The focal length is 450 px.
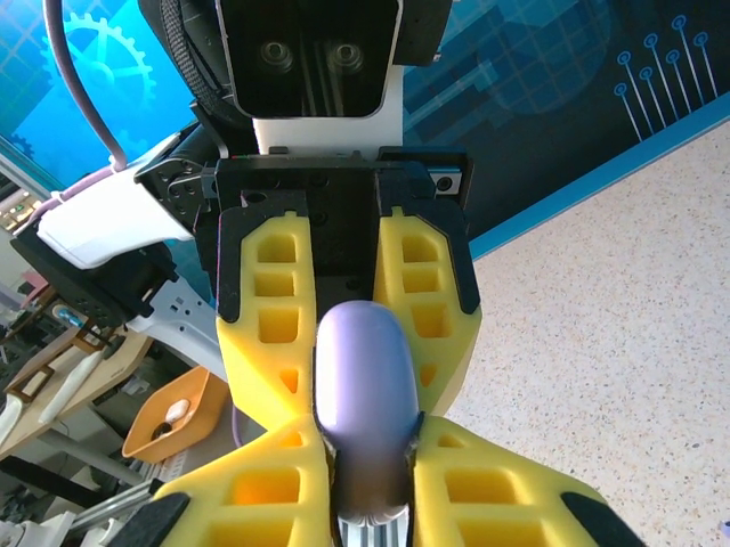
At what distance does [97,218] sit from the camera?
0.351m

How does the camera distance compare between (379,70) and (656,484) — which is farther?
(656,484)

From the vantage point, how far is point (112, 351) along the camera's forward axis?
1.743 m

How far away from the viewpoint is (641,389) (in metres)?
0.438

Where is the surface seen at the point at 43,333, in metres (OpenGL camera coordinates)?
(-2.701, -0.463, -3.697)

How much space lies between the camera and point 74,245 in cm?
38.1

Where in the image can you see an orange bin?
(177, 416)

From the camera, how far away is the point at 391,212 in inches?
5.34

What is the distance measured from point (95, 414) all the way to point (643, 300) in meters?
3.359

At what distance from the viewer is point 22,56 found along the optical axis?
627 mm

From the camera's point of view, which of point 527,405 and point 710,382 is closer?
point 710,382

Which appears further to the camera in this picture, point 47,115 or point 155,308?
point 47,115

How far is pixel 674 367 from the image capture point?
1.417ft

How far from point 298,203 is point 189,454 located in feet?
2.934

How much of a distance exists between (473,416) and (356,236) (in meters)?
0.437

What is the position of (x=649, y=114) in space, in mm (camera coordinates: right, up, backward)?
(432, 250, -675)

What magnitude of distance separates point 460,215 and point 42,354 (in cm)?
254.3

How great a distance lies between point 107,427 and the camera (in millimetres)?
2960
